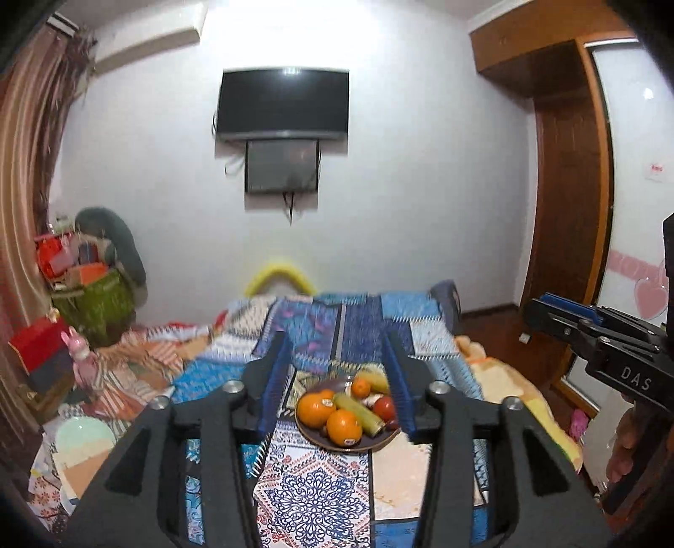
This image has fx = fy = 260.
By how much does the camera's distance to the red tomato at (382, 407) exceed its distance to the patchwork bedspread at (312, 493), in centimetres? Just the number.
13.6

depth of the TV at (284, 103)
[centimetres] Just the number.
116.5

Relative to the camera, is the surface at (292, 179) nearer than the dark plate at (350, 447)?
Nope

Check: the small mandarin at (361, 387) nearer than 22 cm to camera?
Nope

